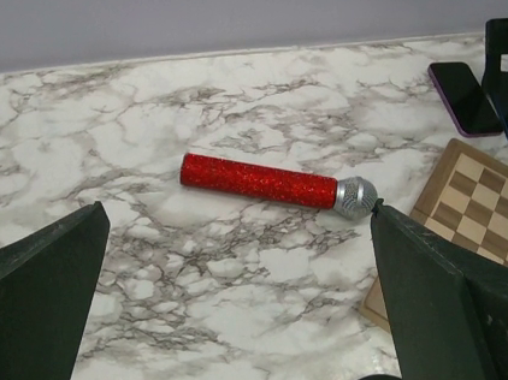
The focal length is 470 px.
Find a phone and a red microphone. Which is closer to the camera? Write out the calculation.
Phone: at (462, 95), depth: about 72.1 cm
Red microphone: at (353, 195), depth: about 54.1 cm
Comparison: 54.1 < 72.1
Closer: red microphone
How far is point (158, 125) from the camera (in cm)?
62.8
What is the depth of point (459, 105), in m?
0.71
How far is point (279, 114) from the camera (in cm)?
66.5
